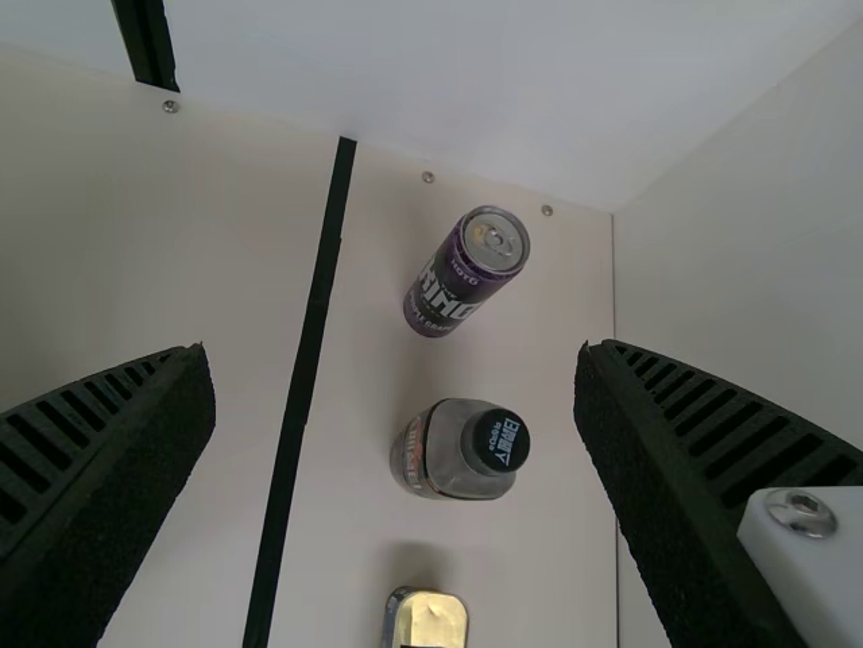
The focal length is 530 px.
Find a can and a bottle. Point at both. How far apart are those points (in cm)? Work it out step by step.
Can: pixel (459, 277), depth ≈ 38.7 cm
Bottle: pixel (445, 452), depth ≈ 33.9 cm
Offset in the image plane ≈ 11.7 cm
Depth offset = 38.7 - 33.9 = 4.8 cm
Distance = √(offset in the image plane² + depth offset²) = √(11.7² + 4.8²) = 12.6 cm
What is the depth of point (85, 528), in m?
0.069
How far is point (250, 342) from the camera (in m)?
0.452
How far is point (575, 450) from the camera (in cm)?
51.3
